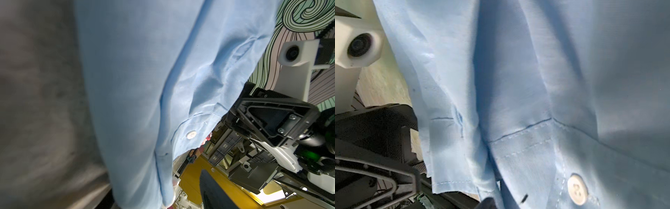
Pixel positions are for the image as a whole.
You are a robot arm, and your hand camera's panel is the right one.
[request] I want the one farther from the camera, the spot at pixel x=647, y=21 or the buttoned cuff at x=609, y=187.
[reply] buttoned cuff at x=609, y=187
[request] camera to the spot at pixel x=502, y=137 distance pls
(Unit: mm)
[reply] 148
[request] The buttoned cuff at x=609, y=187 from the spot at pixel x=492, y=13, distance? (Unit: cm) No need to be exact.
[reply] 8
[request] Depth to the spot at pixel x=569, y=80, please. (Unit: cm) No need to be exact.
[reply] 9
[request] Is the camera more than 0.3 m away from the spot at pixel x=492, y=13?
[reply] no
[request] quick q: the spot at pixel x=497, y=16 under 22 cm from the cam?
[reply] yes
